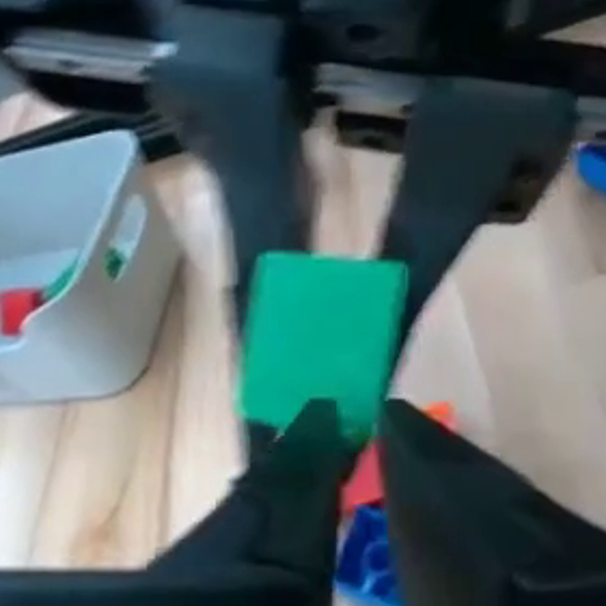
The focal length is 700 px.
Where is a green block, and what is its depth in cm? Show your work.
Position in the image: (324, 309)
Endpoints: (244, 332), (396, 353)
Span in the image = sqrt((396 - 244)^2 + (353 - 332)^2) = 153 px
True span: about 2.7 cm
Depth = focal length * true span / span in the image = 700 * 2.7 / 153 = 12.4 cm
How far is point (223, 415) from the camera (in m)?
0.36
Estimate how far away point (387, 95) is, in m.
0.15
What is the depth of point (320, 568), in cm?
6.1
